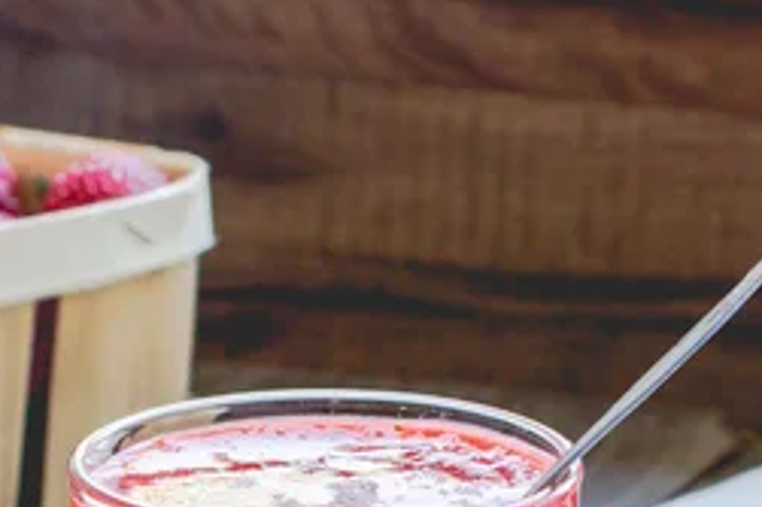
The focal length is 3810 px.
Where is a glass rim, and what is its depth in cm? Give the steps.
Position in the image: (295, 405)
Edges: (71, 459), (581, 466)
Apparent span = √((581 − 71)² + (466 − 459)²) = 510 px
Actual span ≈ 8.0 cm
Distance from the camera = focal length × actual span / apparent span = 3810 × 8.0 / 510 = 59.8 cm
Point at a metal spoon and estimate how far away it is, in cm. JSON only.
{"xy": [672, 359], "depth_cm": 57.3}
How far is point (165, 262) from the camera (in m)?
0.844
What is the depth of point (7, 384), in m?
0.812
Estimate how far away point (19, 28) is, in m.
1.060
